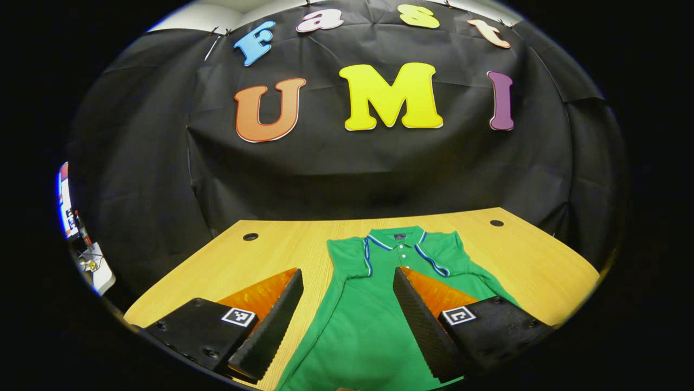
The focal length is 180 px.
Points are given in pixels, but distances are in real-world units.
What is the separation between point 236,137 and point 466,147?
88.4 centimetres

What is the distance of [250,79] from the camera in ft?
1.653

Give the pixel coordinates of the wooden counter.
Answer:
[260,254]

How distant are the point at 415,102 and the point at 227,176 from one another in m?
0.809

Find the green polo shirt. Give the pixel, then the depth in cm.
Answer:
(374, 320), 21.1 cm

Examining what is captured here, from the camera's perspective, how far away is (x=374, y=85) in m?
0.473

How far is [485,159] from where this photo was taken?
491 millimetres

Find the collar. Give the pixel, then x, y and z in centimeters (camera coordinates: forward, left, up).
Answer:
[398, 239], at (43.5, -13.9, -12.4)

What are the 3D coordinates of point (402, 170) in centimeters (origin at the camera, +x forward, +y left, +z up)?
(56.1, -18.9, 10.7)

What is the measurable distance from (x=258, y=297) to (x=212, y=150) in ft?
2.626

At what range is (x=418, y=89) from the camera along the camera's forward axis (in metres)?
0.445

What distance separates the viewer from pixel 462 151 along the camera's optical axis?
500mm

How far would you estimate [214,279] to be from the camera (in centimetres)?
28.8

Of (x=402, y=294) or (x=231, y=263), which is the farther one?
(x=231, y=263)

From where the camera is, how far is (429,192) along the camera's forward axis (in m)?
0.580

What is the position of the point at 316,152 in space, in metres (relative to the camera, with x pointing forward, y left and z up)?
(0.579, 0.104, 0.178)

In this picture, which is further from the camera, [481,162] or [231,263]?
[481,162]

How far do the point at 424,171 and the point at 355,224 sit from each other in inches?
12.21

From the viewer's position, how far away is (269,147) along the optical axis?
0.581m

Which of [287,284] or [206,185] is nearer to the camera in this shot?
[287,284]
